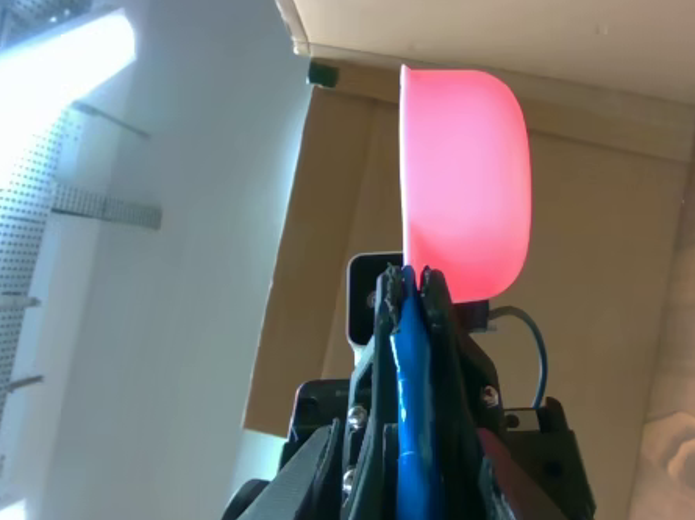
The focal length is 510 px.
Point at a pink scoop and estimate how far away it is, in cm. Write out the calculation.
Location: (464, 139)
Edges: (465, 71), (465, 300)
Size in the image = 300 - 71 = 229 px
Physical size ≈ 6.5 cm
Depth = focal length × physical size / size in the image = 510 × 6.5 / 229 = 14.5 cm
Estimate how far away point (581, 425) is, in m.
0.921
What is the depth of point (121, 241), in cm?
225.4
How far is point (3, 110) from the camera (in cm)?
144.5
